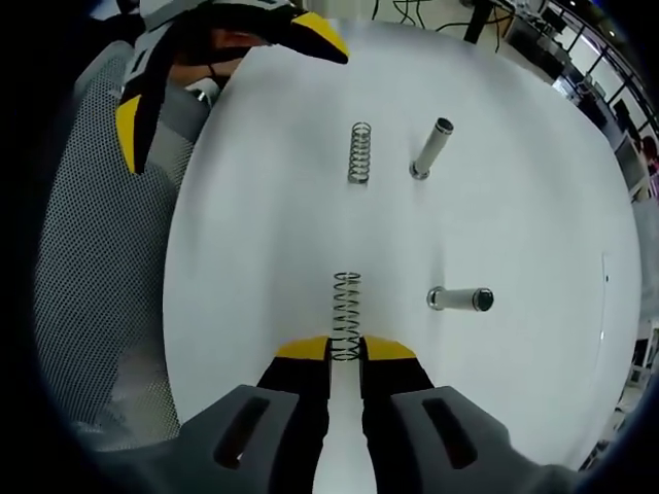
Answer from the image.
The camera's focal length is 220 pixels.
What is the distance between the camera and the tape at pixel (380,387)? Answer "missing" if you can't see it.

missing

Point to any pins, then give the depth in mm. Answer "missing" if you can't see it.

(431,149), 127mm

